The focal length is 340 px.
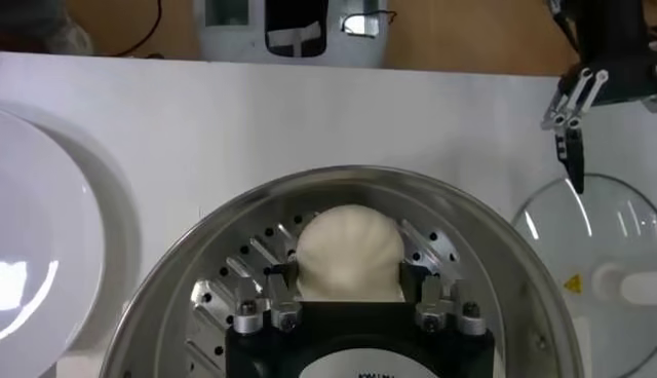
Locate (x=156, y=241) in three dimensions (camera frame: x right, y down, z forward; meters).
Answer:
(-0.205, 0.060, 0.390)

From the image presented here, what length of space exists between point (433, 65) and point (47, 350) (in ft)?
4.174

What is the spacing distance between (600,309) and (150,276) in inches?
22.95

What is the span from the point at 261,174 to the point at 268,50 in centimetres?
63.3

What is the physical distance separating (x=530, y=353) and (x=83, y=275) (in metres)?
0.439

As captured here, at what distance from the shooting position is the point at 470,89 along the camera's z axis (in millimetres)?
468

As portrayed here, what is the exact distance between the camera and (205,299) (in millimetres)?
259

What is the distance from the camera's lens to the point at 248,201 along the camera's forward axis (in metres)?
0.210

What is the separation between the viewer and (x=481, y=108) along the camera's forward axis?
0.469 meters

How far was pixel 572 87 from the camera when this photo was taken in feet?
1.056

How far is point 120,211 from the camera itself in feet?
1.262

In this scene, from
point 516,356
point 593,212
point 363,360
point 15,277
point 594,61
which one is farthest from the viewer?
point 593,212

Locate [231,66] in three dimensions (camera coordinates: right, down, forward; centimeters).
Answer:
(-12.4, -15.3, 41.3)

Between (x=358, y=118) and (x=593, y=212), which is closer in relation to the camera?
(x=358, y=118)

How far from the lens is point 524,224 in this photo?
47.0 cm

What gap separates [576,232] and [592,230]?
28 millimetres

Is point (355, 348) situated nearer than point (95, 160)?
Yes

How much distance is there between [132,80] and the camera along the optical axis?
39.3 cm

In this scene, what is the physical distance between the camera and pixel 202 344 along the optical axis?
0.258 meters

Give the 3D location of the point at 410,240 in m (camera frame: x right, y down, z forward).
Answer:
(0.066, 0.042, 0.284)

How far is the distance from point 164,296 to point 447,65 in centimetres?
126.2

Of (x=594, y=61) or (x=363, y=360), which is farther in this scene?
(x=594, y=61)

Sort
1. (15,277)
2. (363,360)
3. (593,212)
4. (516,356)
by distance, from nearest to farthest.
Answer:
(363,360), (516,356), (15,277), (593,212)
